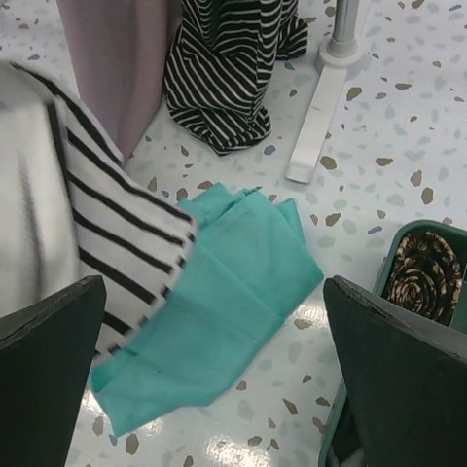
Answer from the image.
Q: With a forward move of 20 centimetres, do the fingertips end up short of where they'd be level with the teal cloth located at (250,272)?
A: Nope.
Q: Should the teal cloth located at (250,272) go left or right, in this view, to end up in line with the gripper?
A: Left.
